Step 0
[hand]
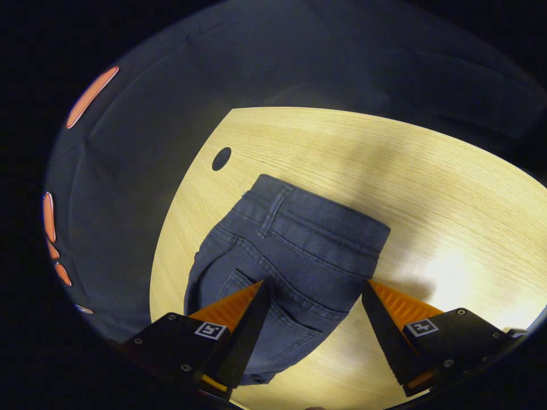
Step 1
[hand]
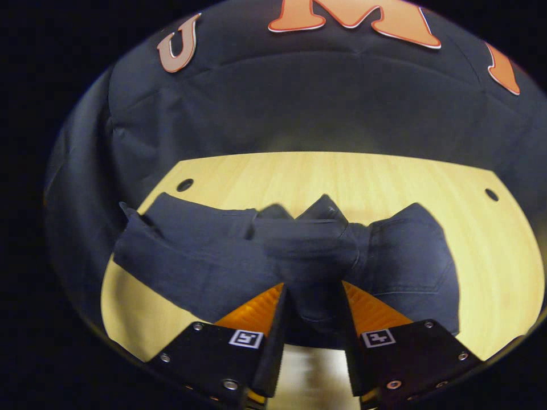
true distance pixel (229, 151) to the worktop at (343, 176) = 37 cm
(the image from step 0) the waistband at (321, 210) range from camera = 17 cm
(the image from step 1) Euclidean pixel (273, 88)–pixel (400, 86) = 28 cm
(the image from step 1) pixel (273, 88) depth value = 34 cm
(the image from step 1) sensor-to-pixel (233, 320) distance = 9 cm
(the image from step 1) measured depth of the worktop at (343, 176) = 38 cm
